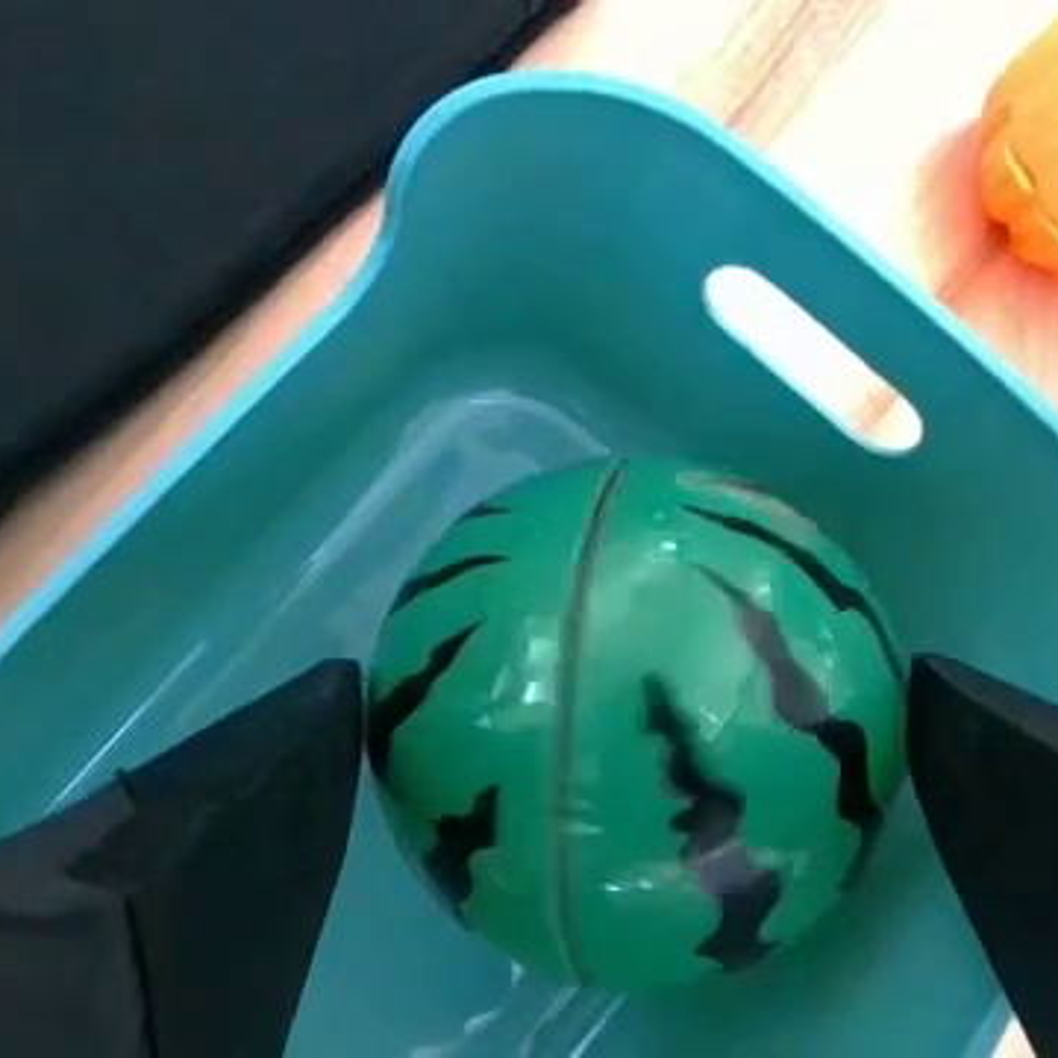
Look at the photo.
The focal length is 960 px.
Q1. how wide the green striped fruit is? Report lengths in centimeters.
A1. The estimated width of the green striped fruit is 5.7 centimeters.

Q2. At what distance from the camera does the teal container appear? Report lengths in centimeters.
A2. The distance from the camera to the teal container is 12.1 centimeters.

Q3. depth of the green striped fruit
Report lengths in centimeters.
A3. The depth of the green striped fruit is 9.0 centimeters.

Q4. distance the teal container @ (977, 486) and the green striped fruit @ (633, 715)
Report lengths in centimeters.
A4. The distance from the teal container to the green striped fruit is 6.1 centimeters.

